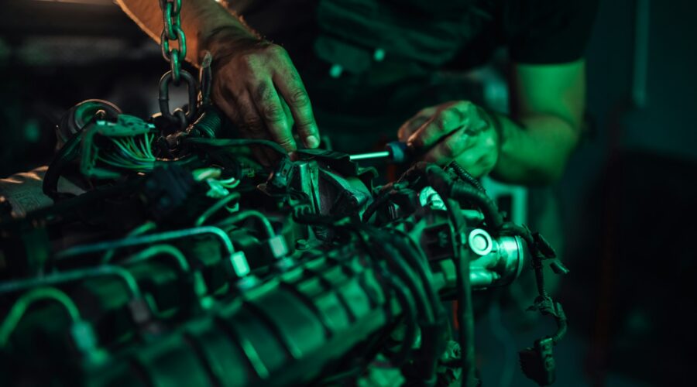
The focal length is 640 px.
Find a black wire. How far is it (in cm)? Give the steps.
Pixel: (235, 143)
Edges: (183, 139), (287, 152)
Size in pixels = √((287 − 183)² + (152 − 139)²) = 105 px
Actual size ≈ 12.0 cm
Distance from the camera = focal length × actual size ÷ size in pixels = 640 × 12.0 ÷ 105 = 73.1 cm
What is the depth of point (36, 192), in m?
0.72
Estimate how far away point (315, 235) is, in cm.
70.7
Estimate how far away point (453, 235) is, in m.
0.61
